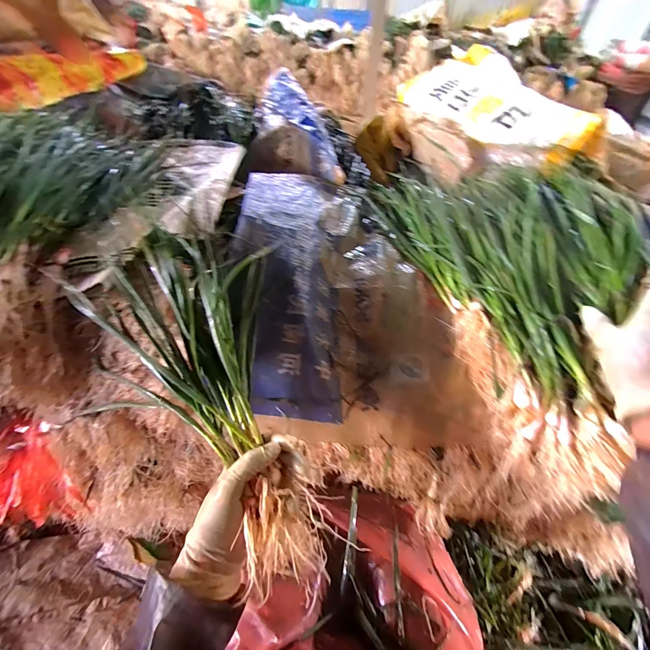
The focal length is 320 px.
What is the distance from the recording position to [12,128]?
0.575m

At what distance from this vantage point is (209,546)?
0.296 meters

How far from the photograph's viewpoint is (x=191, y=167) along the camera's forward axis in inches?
28.80

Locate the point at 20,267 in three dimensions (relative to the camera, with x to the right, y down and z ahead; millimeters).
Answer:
(-453, -86, 469)

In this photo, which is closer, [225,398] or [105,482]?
[225,398]

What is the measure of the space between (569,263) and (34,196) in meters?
0.803

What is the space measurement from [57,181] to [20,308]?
9.41 inches

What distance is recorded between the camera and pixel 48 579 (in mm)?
715

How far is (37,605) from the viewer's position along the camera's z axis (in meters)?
0.682

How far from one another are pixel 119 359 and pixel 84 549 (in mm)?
642

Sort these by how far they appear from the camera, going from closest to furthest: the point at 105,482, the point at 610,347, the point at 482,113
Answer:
the point at 610,347 → the point at 105,482 → the point at 482,113

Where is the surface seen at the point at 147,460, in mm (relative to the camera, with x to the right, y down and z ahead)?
(-310, 237, 551)

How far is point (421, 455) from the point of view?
0.467 metres

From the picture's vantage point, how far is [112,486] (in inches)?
23.22

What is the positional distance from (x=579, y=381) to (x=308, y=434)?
0.326m

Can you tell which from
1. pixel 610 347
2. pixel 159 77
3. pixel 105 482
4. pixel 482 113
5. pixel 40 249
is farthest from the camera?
pixel 159 77

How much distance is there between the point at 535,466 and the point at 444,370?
0.516 ft

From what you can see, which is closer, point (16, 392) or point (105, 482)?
point (16, 392)

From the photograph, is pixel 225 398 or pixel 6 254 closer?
pixel 225 398

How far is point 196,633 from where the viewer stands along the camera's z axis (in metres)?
0.270

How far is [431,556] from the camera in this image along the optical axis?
0.479m

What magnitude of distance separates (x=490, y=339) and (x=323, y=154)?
24.83 inches

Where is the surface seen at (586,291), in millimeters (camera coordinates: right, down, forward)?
(338, -43, 408)
